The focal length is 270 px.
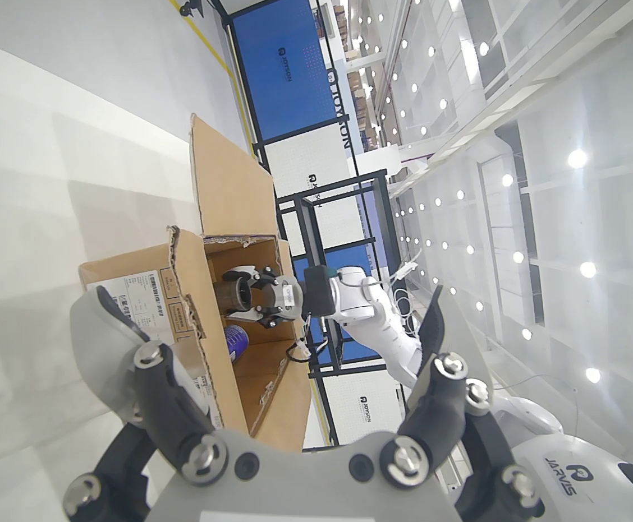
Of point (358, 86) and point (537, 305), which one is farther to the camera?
point (358, 86)

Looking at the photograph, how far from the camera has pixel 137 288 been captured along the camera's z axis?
10.68 inches

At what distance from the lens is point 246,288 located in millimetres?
399

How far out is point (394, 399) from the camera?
9.693 feet

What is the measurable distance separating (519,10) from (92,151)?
5.296 meters

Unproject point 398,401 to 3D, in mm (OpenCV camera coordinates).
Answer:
(923, 1577, 2942)

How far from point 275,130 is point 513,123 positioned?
392.9 cm

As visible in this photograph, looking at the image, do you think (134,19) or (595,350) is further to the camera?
(595,350)

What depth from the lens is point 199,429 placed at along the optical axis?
6.7cm

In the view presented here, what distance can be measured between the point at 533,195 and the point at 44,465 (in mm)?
5594

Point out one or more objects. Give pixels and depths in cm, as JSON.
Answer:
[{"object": "white label", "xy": [147, 296], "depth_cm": 27.1}]

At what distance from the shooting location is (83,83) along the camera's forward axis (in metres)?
1.108

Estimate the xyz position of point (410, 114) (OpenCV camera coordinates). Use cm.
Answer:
(199.8, -311.1, 587.2)

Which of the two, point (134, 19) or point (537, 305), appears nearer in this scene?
point (134, 19)

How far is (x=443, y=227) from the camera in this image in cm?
615.7

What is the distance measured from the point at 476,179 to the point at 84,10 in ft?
18.670

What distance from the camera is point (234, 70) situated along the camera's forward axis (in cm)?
317.2

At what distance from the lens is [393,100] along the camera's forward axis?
5.972 meters
